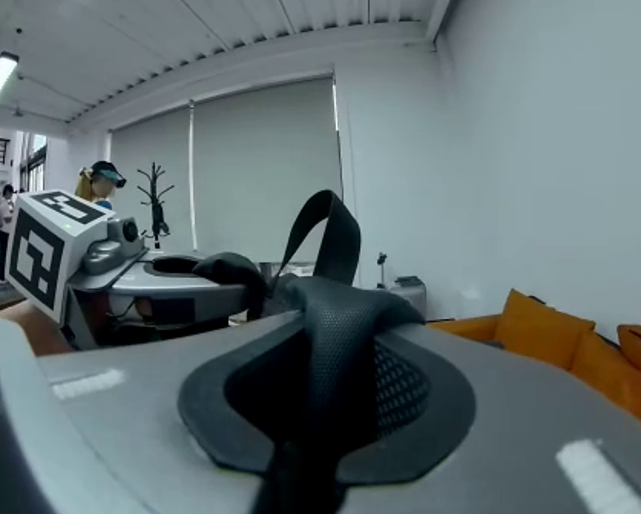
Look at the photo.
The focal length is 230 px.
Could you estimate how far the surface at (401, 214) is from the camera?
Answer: 2.01 m
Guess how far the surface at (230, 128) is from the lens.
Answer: 2.35 m
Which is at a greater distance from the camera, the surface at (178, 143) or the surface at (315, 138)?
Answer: the surface at (178, 143)
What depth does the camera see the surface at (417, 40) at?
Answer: 1.53 m
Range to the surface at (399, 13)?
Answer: 1.36 m
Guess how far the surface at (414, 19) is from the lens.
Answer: 1.42 m
